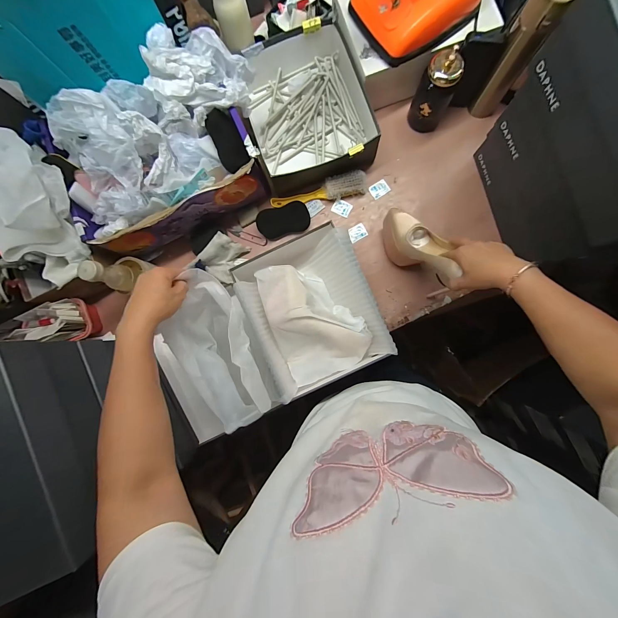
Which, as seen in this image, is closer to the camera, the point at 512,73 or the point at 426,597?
the point at 426,597

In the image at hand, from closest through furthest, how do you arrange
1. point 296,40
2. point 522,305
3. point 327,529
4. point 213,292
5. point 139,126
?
point 327,529
point 522,305
point 213,292
point 139,126
point 296,40

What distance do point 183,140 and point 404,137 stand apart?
1.665 feet

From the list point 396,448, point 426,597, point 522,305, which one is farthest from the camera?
point 522,305

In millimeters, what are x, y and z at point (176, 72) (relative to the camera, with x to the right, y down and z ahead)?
(-248, -443, 507)

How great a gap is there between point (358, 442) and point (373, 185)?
1.915 ft

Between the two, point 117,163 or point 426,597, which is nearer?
point 426,597

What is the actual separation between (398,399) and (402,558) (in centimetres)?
25.0

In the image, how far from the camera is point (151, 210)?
0.569 m

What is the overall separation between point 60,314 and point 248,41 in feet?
2.480

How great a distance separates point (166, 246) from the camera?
0.691 m

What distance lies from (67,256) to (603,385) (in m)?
0.932

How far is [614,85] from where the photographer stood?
313 millimetres

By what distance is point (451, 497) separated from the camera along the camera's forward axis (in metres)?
0.217

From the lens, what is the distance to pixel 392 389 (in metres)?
0.446

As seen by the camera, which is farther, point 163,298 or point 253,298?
point 253,298

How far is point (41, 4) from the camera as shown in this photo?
43.3cm

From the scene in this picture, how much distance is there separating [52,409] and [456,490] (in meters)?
0.504

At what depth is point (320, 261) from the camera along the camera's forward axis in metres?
0.613

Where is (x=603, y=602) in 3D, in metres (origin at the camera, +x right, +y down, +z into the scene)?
(0.166, 0.165, 0.153)

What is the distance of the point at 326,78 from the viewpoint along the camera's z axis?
26.18 inches

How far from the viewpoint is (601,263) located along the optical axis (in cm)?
65.6

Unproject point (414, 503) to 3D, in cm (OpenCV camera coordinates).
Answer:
(8.8, 16.2, 22.6)
